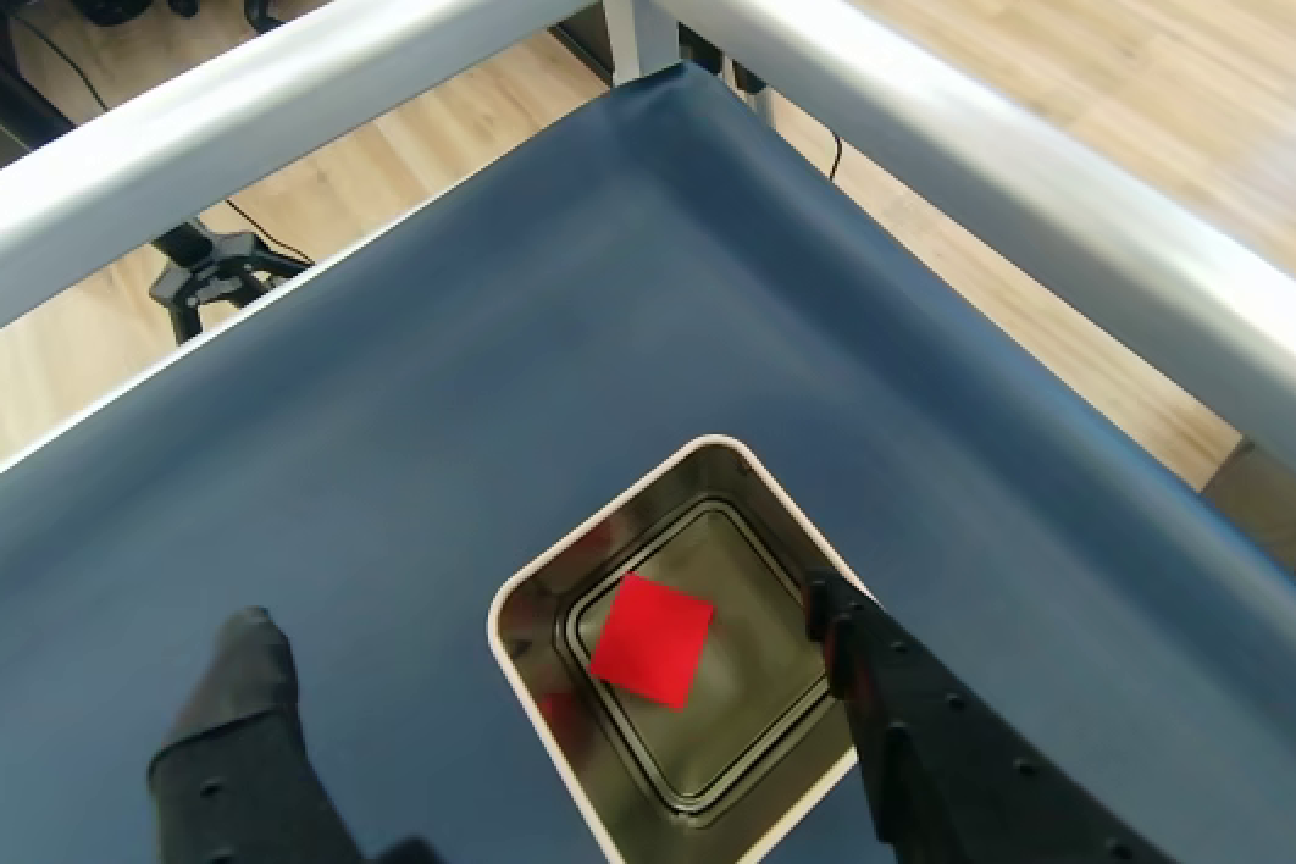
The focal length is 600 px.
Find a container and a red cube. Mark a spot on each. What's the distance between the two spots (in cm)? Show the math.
Container: at (750, 689), depth: about 19.4 cm
Red cube: at (655, 640), depth: about 19.0 cm
Difference in the image plane: about 3.5 cm
Depth difference = 19.4 - 19.0 = 0.4 cm
Straight-line distance = sqrt(difference in the image plane^2 + depth difference^2) = sqrt(3.5^2 + 0.4^2) = 3.5 cm
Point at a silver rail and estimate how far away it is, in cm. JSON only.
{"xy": [1026, 181], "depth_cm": 17.5}
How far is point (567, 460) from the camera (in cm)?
23.2
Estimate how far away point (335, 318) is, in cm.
25.5
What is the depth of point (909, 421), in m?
0.231
